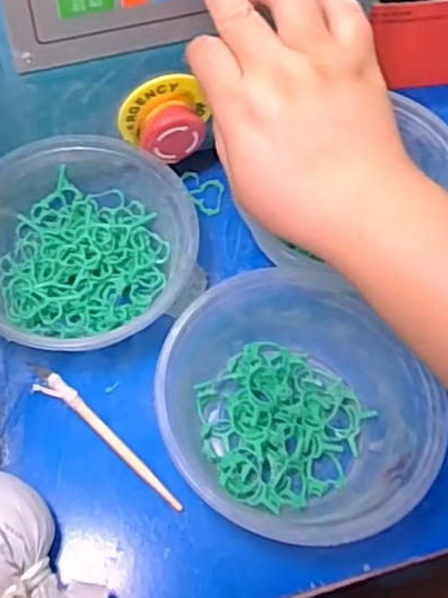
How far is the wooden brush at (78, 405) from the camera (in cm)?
37.3
